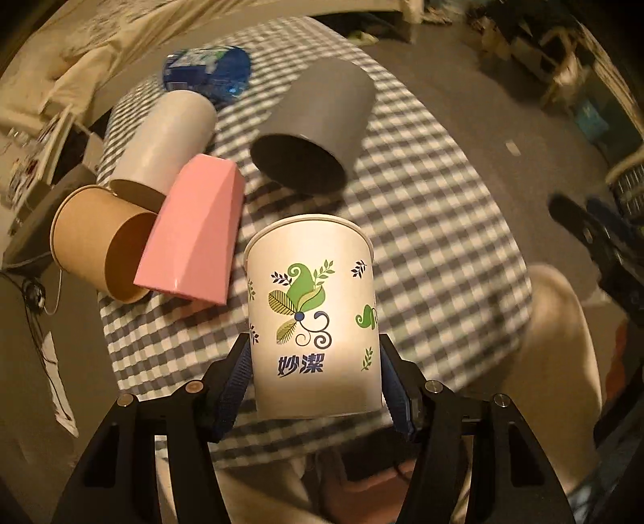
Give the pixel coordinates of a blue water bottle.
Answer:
(207, 71)

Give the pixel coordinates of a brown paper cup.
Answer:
(97, 242)

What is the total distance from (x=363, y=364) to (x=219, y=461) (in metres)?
0.168

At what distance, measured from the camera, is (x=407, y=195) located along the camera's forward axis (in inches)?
6.99

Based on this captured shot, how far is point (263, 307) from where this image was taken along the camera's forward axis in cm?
9.5

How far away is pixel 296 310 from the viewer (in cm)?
8.9

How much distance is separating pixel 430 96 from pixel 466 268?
108.4 cm

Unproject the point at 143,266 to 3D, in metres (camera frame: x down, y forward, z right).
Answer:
(-0.006, 0.123, -0.101)

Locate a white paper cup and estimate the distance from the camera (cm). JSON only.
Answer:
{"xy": [312, 315], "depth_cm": 8.8}

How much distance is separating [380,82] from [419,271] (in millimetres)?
212

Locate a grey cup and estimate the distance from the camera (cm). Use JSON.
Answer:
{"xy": [318, 121], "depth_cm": 12.3}

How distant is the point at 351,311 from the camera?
3.62 inches

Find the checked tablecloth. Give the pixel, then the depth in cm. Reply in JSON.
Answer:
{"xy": [423, 226], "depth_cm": 17.2}

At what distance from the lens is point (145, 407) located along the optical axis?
0.208 feet

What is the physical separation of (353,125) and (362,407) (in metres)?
0.158

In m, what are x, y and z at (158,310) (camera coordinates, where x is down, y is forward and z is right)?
(0.029, 0.179, -0.130)

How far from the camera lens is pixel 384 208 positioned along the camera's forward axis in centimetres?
17.7

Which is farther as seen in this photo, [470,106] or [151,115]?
[470,106]

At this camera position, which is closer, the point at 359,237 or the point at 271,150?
the point at 359,237

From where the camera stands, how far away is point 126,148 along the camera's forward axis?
0.140 metres

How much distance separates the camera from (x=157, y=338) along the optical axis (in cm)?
17.4

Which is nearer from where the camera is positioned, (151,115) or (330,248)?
(330,248)

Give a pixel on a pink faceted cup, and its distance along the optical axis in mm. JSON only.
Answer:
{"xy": [197, 230], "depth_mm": 131}
